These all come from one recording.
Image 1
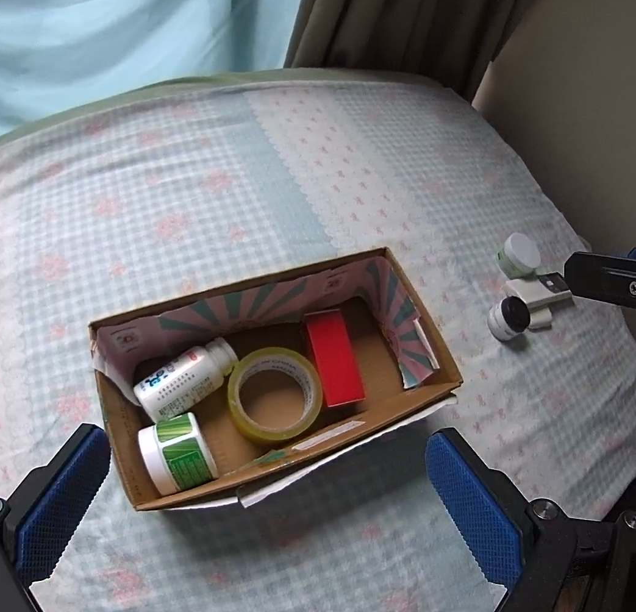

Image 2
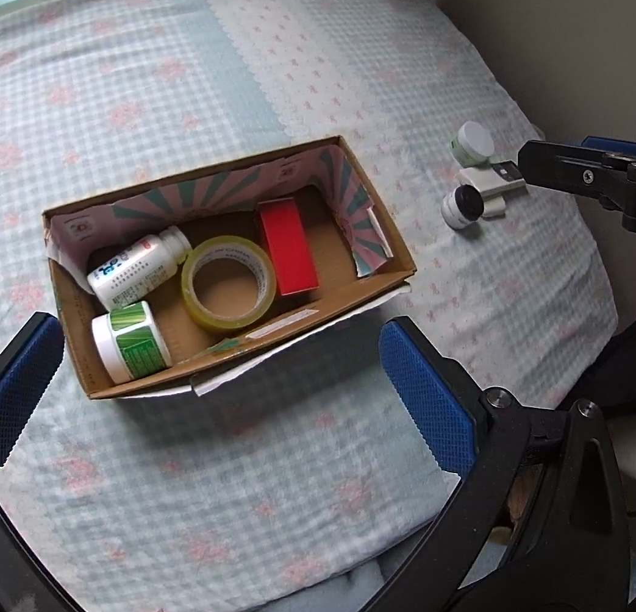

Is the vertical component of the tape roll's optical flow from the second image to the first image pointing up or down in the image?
down
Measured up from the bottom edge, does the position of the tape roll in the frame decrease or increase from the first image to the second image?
increase
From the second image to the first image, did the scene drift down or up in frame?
down
